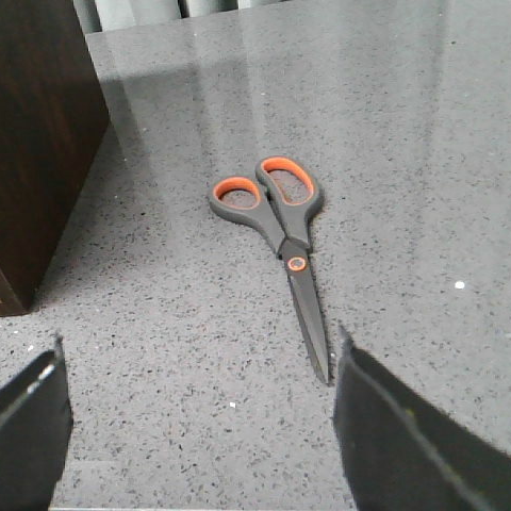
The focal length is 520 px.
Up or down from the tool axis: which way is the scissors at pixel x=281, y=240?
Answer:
down
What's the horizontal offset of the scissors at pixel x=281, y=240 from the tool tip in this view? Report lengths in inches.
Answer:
2.1 in right
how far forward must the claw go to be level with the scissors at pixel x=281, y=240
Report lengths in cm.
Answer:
~22.0 cm
